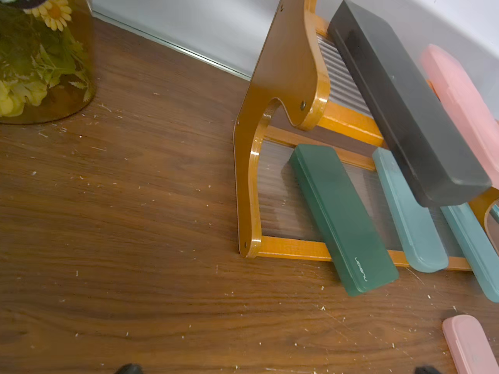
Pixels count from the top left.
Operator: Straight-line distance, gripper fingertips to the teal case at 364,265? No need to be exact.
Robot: 9in
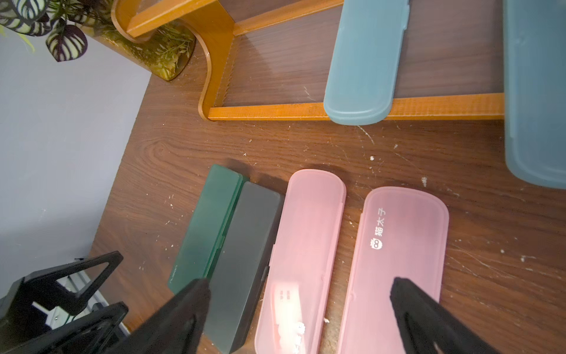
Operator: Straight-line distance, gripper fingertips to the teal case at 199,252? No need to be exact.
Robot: 10in
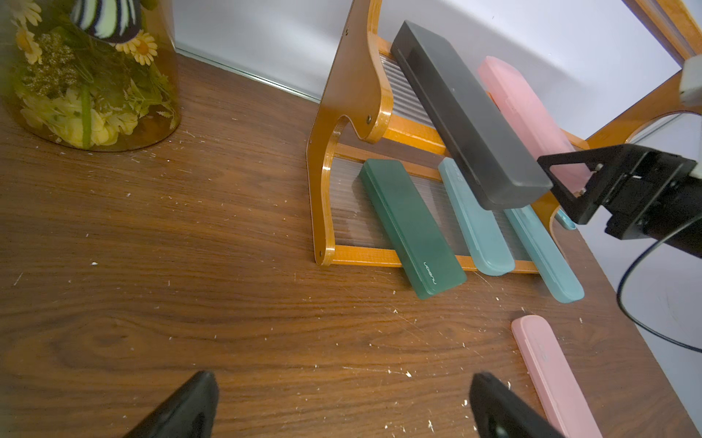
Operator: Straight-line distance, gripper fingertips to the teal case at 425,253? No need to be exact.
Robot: 9in
